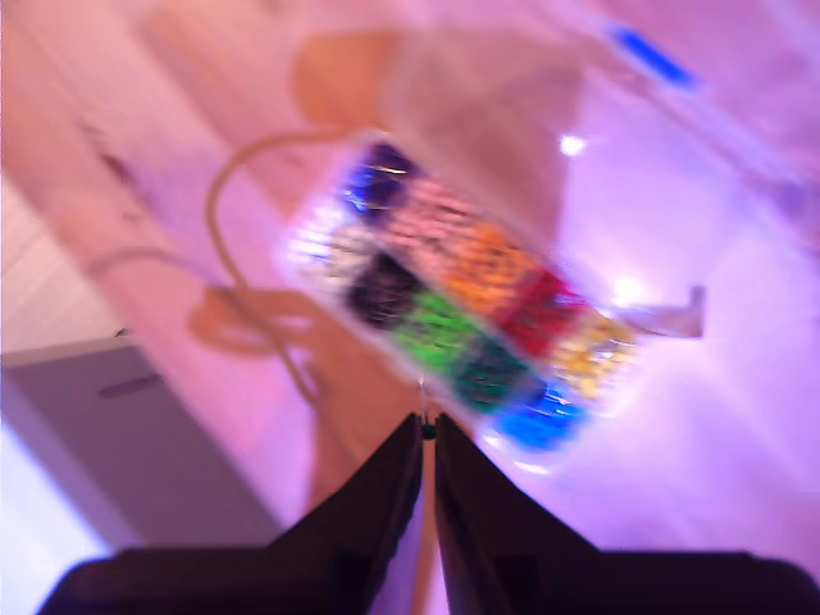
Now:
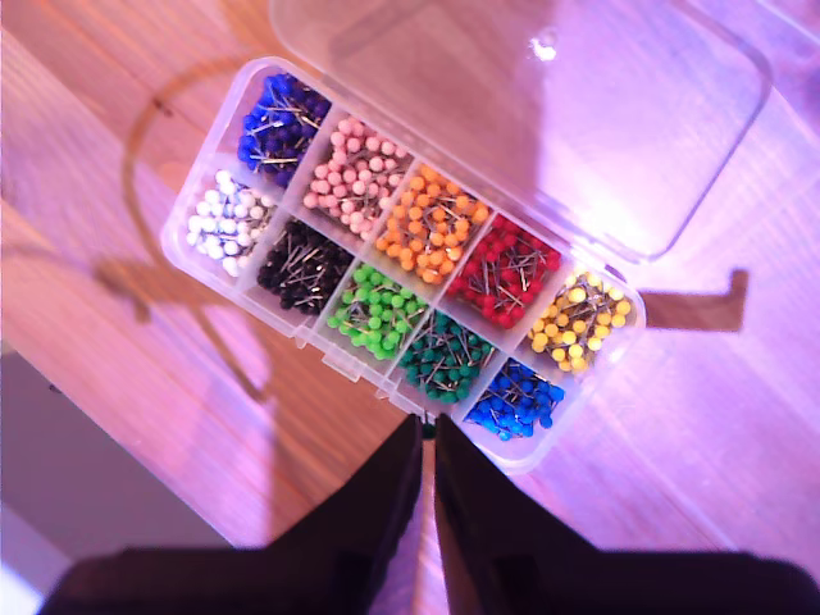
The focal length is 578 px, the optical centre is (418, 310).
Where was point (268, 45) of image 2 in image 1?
[375, 120]
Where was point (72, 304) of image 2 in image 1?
[188, 304]
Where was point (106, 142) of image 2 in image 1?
[241, 181]
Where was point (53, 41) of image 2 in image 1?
[212, 101]
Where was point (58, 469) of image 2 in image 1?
[147, 442]
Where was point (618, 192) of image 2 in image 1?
[636, 258]
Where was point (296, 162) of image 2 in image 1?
[388, 209]
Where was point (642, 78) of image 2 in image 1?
[661, 175]
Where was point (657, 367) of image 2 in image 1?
[659, 402]
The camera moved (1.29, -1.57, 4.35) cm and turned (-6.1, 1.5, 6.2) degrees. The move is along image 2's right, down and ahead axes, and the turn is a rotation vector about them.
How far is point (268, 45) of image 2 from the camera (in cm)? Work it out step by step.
In image 1: (375, 120)
Lens distortion: small
Corrected for the turn = (375, 120) rotated by (6.1, -1.5, -6.2) degrees = (333, 56)
Shift in x = 333 - 268 = 65 px
Pixels from centre = 333 - 418 = -85 px
Depth = (focal length · move right - pixels from centre · move ahead) / shift = (578 · 1.29 - (-85) · 4.35) / 65 = (745.62 - (-369.75)) / 65 = 1115.37 / 65 = 17.2 cm
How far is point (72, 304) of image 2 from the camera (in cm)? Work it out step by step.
In image 1: (188, 304)
Lens distortion: small
Corrected for the turn = (188, 304) rotated by (6.1, -1.5, -6.2) degrees = (167, 268)
Shift in x = 167 - 72 = 95 px
Pixels from centre = 167 - 418 = -251 px
Depth = (focal length · move right - pixels from centre · move ahead) / shift = (578 · 1.29 - (-251) · 4.35) / 95 = (745.62 - (-1091.85)) / 95 = 1837.47 / 95 = 19.3 cm
